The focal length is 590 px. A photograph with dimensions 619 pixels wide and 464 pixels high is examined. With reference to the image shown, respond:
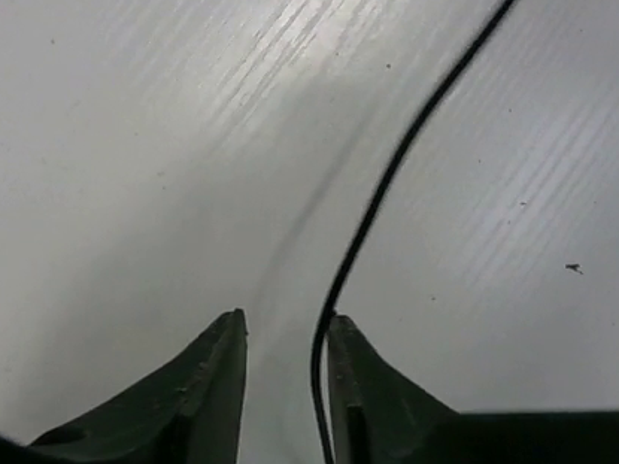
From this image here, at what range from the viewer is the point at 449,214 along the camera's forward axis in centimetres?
18.8

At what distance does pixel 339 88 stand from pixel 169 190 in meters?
0.060

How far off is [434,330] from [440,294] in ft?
0.039

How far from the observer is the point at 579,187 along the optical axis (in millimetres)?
194

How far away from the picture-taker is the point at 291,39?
0.176 metres

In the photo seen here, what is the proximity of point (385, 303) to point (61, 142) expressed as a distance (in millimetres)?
108

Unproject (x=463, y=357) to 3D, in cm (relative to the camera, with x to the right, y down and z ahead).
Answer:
(5.1, 4.2, 19.2)

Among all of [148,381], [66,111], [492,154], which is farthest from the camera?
[492,154]

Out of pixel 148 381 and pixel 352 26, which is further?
pixel 352 26

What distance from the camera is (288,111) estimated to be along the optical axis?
0.582 feet

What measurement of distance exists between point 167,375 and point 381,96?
0.115 metres

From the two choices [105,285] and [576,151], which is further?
[576,151]

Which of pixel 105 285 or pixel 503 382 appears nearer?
pixel 105 285

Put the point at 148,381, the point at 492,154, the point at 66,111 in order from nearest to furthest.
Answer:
1. the point at 148,381
2. the point at 66,111
3. the point at 492,154

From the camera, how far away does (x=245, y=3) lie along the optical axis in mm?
174

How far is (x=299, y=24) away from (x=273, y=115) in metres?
0.028

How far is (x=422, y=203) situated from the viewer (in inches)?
7.32

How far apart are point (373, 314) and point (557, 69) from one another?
0.325 feet

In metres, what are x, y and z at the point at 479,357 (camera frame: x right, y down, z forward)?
(0.057, 0.042, 0.193)

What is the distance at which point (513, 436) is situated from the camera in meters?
0.033

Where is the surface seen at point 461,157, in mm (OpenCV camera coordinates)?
(48, -24, 187)

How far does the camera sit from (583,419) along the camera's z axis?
0.113 feet

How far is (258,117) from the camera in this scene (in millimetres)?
176
